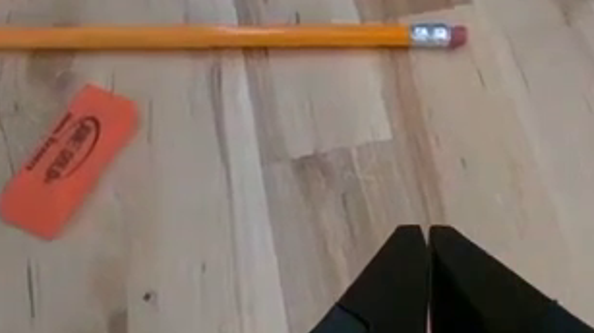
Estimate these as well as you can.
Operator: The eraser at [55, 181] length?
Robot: Approximately 4.9 cm.
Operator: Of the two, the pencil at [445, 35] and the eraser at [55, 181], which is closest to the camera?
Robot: The eraser.
